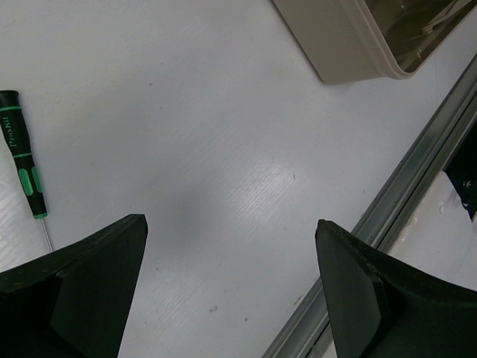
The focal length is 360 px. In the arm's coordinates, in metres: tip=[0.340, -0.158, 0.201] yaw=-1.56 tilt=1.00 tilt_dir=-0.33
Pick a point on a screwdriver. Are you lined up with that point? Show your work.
Screwdriver: at (21, 151)
Going straight down, the gripper lands at: (138, 211)
Error right in the picture ≈ -0.090 m
Error up in the picture ≈ 0.045 m
Picture right, in the arm's axes = (cos(yaw), sin(yaw)) = (cos(-1.56), sin(-1.56)) = (0.011, -1.000)
Picture up, in the arm's axes = (-sin(yaw), cos(yaw)) = (1.000, 0.011)
Move = error right × picture right + error up × picture up = -0.090 × (0.011, -1.000) + 0.045 × (1.000, 0.011) = (0.044, 0.090) m
New position = tip + move = (0.340, -0.158) + (0.044, 0.090) = (0.384, -0.068) m
Distance to move = √(0.044² + 0.090²) = 0.100 m
Lined up (within 0.02 m)? 0.100 ≥ 0.02, so no
